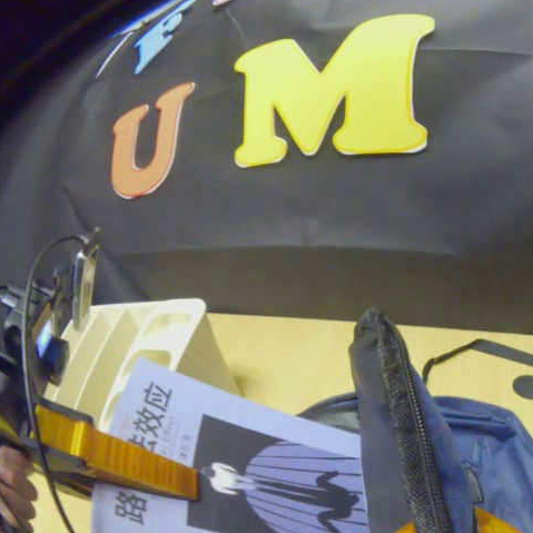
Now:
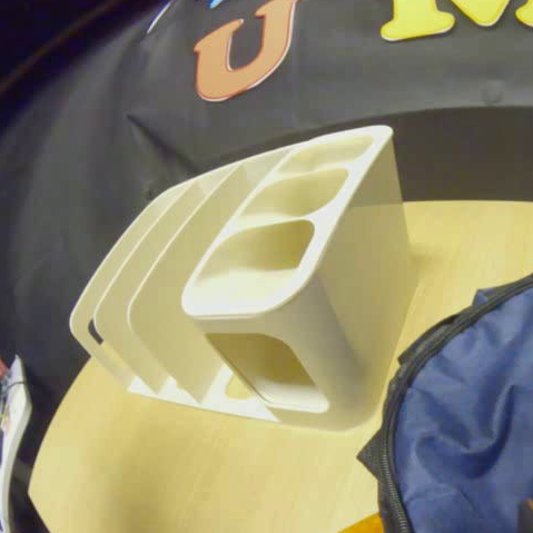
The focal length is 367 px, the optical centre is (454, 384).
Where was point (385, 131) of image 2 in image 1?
[200, 306]
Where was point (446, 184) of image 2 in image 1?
[283, 307]
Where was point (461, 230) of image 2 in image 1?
[281, 359]
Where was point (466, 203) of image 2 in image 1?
[298, 324]
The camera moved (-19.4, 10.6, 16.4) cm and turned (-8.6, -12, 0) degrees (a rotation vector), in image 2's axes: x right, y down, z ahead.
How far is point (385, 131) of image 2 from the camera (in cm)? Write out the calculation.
Match in image 1: (200, 306)
Lens distortion: too large to triangulate
Depth ≈ 27.4 cm
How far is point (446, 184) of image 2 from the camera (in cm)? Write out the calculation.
Match in image 1: (283, 307)
Lens distortion: too large to triangulate
Depth ≈ 55.4 cm
